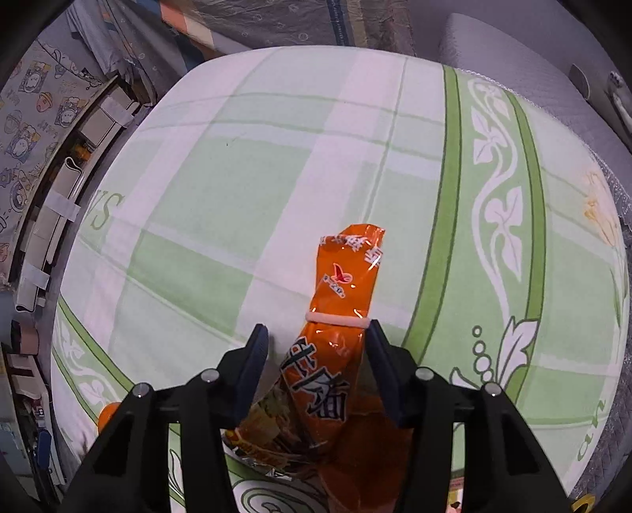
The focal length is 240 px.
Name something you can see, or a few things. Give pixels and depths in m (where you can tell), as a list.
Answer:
- wrapper (344, 284): 0.114 m
- grey mattress (514, 51)

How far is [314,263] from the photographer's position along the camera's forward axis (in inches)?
5.43

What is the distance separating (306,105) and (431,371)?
0.686 ft

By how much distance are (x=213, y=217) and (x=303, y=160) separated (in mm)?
75

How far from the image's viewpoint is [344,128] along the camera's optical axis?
162mm

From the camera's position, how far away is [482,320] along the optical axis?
0.115 m

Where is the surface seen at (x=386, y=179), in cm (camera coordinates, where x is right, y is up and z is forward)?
(4.6, 5.8, 14.6)

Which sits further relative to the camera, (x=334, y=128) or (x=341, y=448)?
(x=334, y=128)

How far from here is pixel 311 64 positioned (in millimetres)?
195

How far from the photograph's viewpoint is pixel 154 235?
16.3cm

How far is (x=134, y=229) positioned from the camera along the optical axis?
17.0 centimetres

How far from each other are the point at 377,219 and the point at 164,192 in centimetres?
17.6

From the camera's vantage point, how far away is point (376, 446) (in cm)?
9.0

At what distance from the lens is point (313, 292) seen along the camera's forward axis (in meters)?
0.134

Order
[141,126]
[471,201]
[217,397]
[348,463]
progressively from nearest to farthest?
[217,397]
[348,463]
[471,201]
[141,126]

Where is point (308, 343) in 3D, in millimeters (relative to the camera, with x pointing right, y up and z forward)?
(-4, -35, 108)

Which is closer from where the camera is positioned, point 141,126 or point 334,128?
point 334,128

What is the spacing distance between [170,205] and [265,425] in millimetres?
174
